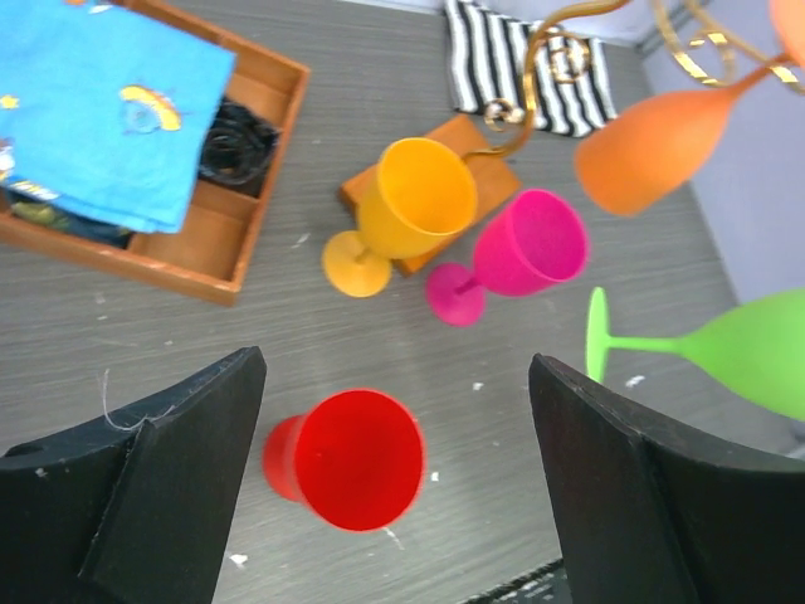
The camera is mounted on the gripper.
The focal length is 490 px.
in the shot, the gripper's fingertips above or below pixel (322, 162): Below.
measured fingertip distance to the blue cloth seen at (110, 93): 385 mm.
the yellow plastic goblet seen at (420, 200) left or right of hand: Right.
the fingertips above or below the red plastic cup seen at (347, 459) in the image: Above.
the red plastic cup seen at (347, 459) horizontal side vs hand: Left.
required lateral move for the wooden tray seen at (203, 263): Left.
